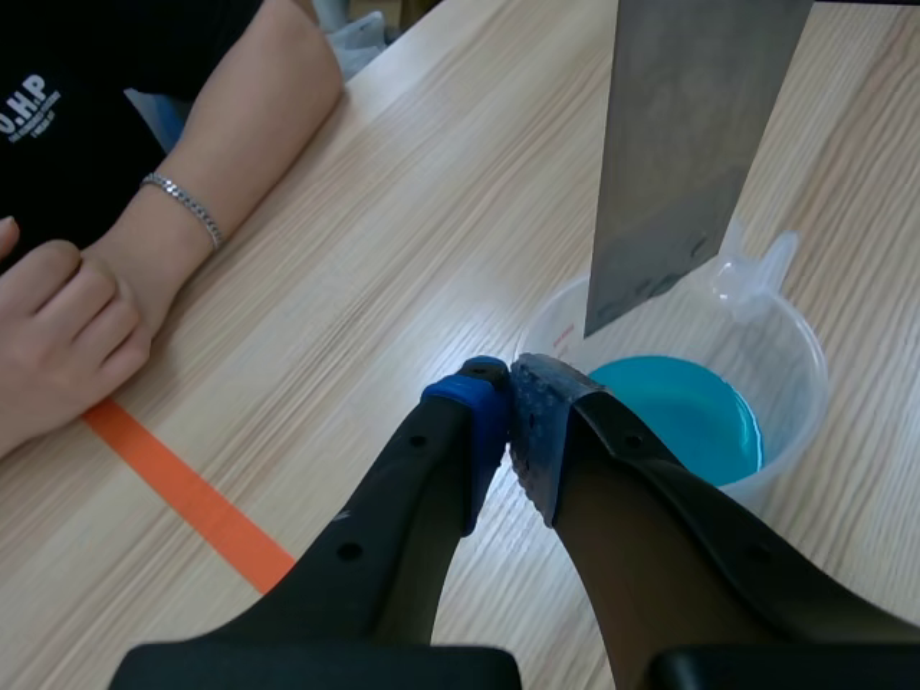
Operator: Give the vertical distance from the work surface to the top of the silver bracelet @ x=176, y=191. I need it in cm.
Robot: 5.6 centimetres
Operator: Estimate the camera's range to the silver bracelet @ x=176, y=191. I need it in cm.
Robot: 37.8 centimetres
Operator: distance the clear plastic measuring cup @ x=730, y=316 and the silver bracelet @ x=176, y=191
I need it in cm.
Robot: 35.2 centimetres
